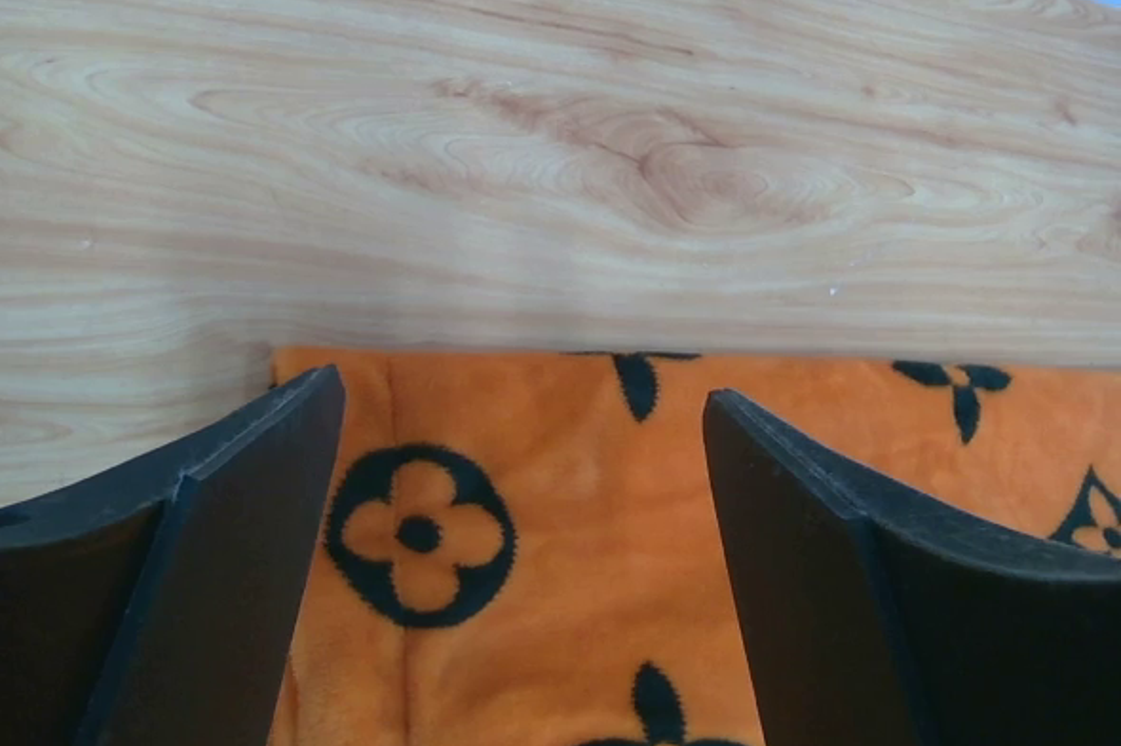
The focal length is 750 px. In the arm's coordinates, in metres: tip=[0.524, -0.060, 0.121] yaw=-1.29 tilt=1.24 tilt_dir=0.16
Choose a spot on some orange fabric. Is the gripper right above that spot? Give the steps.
Orange fabric: at (608, 610)
Where the gripper would land: (432, 449)
Gap right in the image ~ 0.060 m
Gap up in the image ~ -0.045 m
Image right, in the arm's axes = (cos(yaw), sin(yaw)) = (cos(-1.29), sin(-1.29)) = (0.277, -0.961)
Image up, in the arm's axes = (-sin(yaw), cos(yaw)) = (0.961, 0.277)
Move = gap right * image right + gap up * image up = 0.060 * (0.277, -0.961) + (-0.045) * (0.961, 0.277) = (-0.027, -0.070) m
Target = tip + move = (0.524, -0.060) + (-0.027, -0.070) = (0.497, -0.130) m
Length of the move = sqrt((-0.027)**2 + (-0.070)**2) = 0.075 m
Lined up (within 0.02 m)? 0.075 >= 0.02, so no
